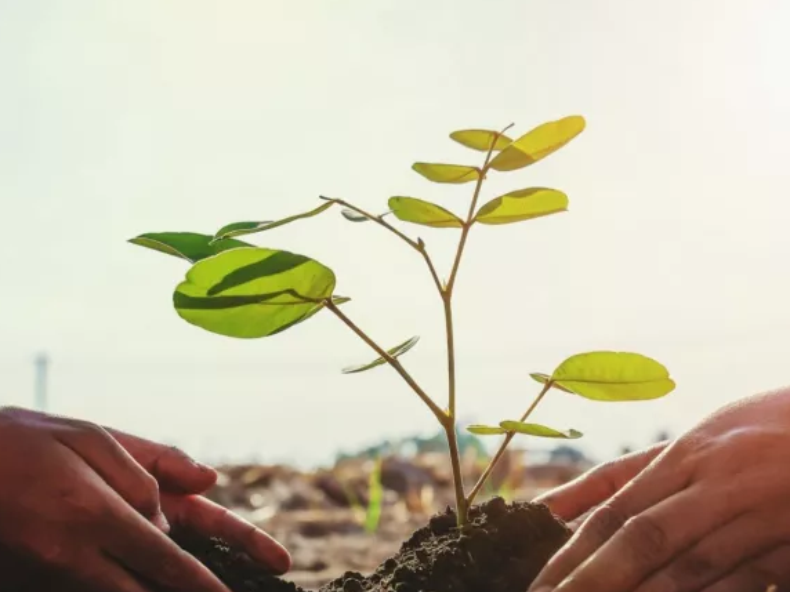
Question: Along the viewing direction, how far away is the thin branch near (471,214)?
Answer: ~67.8 centimeters

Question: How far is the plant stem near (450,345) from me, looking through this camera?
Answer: ~66.7 centimeters

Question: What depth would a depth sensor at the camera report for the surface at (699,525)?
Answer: ~60.3 centimeters

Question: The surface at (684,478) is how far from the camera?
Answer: ~62.5 centimeters

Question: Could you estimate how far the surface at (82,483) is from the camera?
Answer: ~66.1 centimeters

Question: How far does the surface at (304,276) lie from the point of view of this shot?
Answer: ~66.5 centimeters

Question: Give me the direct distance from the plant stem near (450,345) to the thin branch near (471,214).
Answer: ~5.9 centimeters

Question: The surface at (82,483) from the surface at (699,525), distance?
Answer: ~26.1 centimeters

